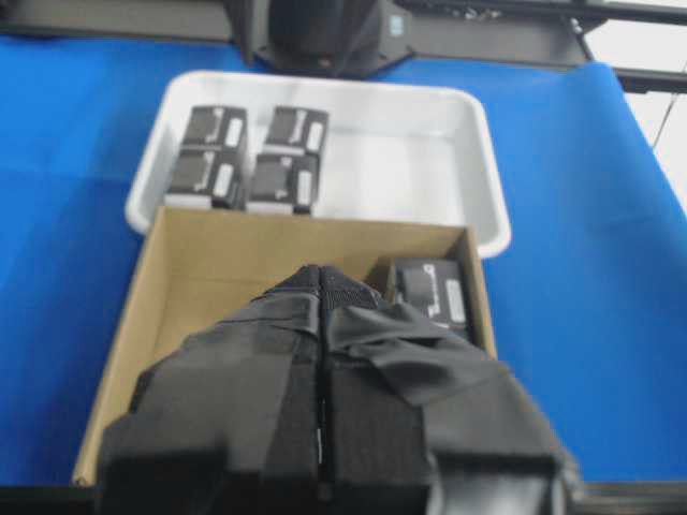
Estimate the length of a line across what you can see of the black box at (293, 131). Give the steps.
Real span ≈ 4.8 cm
Opposite edges: (270, 125), (324, 139)
Span in the image = √((324 - 270)² + (139 - 125)²) = 56 px
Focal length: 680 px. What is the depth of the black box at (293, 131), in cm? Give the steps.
Depth = focal length × real span / span in the image = 680 × 4.8 / 56 = 58.3 cm
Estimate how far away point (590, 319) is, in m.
0.512
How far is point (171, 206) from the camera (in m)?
0.484
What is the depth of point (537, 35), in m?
0.834
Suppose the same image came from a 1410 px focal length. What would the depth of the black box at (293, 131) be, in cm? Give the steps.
Depth = focal length × real span / span in the image = 1410 × 4.8 / 56 = 120.9 cm
